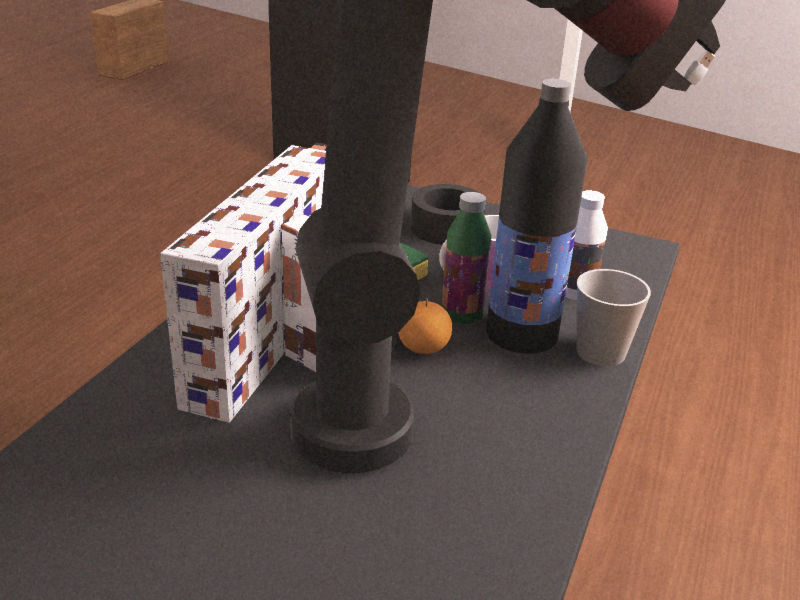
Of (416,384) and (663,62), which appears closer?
(663,62)

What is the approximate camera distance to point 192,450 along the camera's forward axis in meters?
0.864

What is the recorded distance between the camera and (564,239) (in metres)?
0.964

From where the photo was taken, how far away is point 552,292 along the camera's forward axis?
0.997 meters

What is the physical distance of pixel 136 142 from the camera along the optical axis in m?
3.166

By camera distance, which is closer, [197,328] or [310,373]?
[197,328]

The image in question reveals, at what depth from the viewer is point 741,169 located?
3.200 meters

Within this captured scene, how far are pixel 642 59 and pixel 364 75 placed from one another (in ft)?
0.748

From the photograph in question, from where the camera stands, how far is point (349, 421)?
2.761 ft

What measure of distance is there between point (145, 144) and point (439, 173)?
1065 millimetres

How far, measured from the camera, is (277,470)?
0.845 meters

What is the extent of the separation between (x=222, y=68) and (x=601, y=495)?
292.2 cm

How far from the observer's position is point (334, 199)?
73.3cm

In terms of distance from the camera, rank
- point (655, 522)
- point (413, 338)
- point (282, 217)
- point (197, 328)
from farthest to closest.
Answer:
point (655, 522) → point (413, 338) → point (282, 217) → point (197, 328)

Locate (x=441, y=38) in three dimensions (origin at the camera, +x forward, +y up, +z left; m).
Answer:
(4.105, 1.224, -0.194)

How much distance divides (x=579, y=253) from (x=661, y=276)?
168mm

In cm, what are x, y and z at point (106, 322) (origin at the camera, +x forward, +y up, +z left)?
(215.9, -5.5, 72.3)
